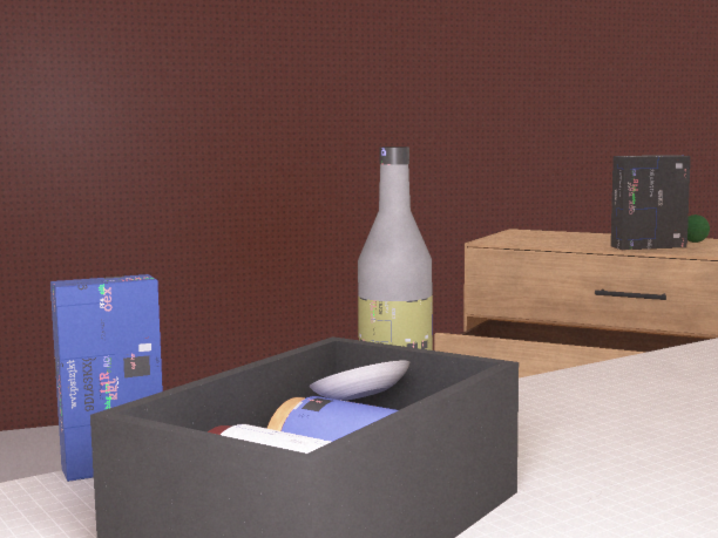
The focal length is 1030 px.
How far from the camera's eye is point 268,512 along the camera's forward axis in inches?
26.54

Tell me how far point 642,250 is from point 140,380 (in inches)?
61.49

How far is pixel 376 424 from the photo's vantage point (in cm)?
72.1

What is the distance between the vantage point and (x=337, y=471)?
0.673 meters

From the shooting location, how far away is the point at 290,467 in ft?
2.159

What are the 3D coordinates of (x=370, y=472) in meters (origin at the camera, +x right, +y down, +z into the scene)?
(0.008, 0.140, 0.706)

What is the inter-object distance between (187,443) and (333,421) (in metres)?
0.175

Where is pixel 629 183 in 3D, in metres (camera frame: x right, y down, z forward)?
(0.604, -0.192, 2.269)

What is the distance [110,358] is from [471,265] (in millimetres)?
1539

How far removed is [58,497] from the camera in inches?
36.48

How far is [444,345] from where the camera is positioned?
2275 mm

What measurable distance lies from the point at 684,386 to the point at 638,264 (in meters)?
1.020

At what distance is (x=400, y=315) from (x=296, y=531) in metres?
0.389

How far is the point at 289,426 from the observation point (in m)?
0.870

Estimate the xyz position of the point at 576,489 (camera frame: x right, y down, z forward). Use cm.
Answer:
(19.6, 19.9, 91.5)

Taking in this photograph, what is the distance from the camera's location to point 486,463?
0.854 meters

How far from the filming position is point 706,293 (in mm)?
2171
